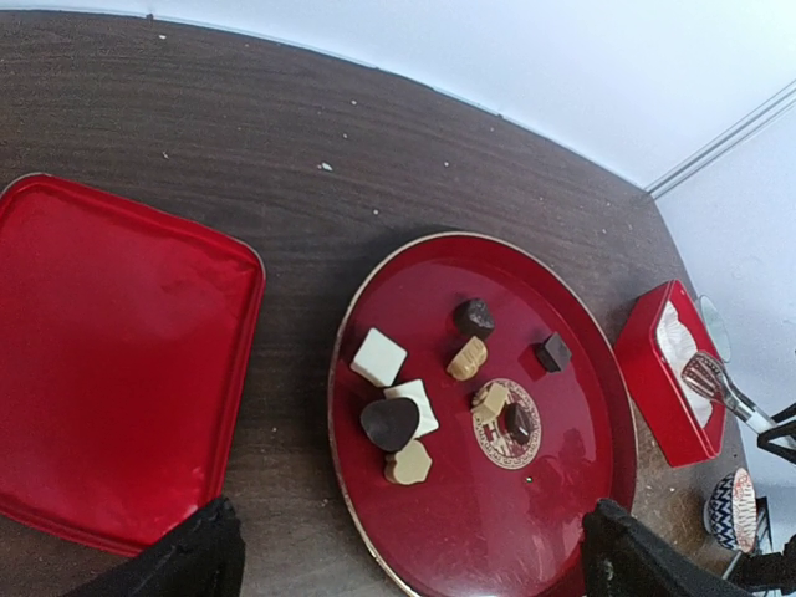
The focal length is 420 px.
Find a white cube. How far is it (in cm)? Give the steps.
Pixel: (379, 357)
Opposite edges: (360, 346), (397, 372)
Apparent size = √((397 - 360)² + (372 - 346)²) = 45 px
Real size ≈ 2.7 cm
Depth = focal length · real size / apparent size = 420 · 2.7 / 45 = 25.2 cm
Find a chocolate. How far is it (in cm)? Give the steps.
Pixel: (391, 422)
Opposite edges: (371, 441), (412, 400)
Apparent size = √((412 - 371)² + (441 - 400)²) = 58 px
Real size ≈ 3.3 cm
Depth = focal length · real size / apparent size = 420 · 3.3 / 58 = 23.9 cm
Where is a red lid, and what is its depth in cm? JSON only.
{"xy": [131, 304], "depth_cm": 19.9}
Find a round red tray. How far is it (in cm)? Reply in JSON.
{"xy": [490, 527], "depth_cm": 25.7}
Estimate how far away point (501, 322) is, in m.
0.345
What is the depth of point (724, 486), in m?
0.396
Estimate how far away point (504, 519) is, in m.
0.266
